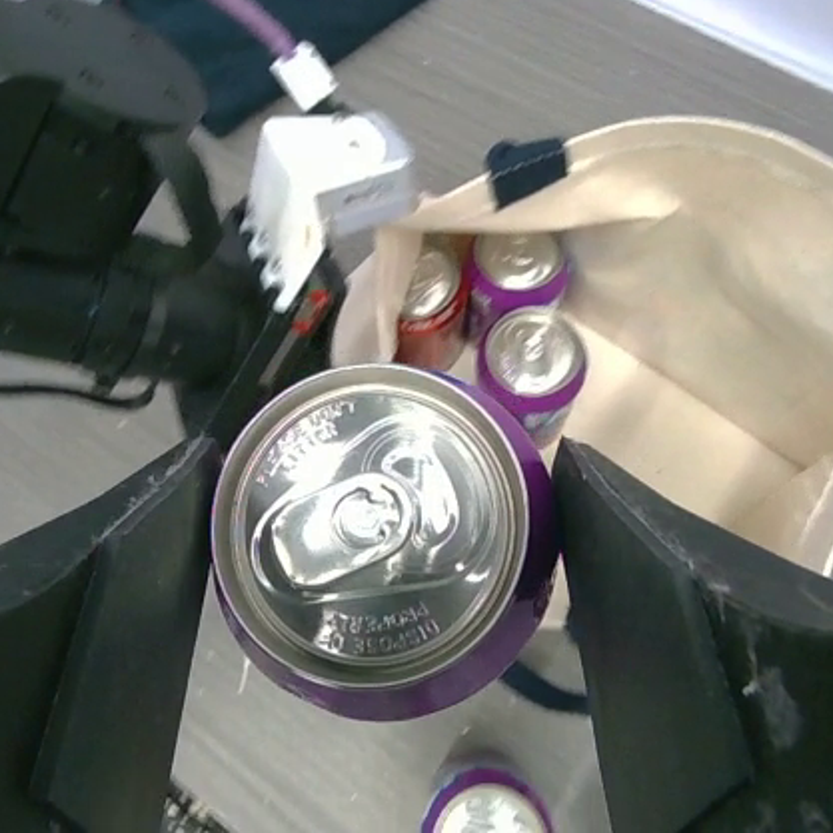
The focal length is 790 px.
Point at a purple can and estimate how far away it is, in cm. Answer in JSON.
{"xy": [368, 564], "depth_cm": 13.0}
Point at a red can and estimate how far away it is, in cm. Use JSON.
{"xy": [428, 284], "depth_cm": 45.4}
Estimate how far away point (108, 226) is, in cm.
24.6
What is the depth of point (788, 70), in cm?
64.9
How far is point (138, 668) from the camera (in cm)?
10.3
